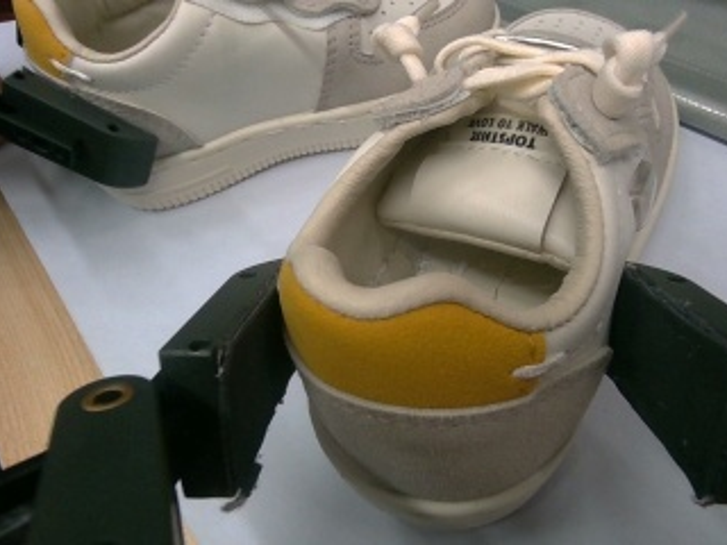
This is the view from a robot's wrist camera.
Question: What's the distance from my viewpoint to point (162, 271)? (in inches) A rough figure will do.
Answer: Point (162, 271) is at a depth of 7 in.

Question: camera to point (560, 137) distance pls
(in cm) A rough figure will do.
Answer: In this image, the depth of point (560, 137) is roughly 7 cm.

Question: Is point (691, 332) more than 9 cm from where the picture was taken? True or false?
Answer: false

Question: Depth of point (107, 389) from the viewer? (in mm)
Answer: The range from the camera to point (107, 389) is 69 mm.

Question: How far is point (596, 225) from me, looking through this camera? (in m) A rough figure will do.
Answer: From the viewpoint of this photo, point (596, 225) is 0.07 m away.

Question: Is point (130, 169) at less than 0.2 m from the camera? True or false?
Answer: true

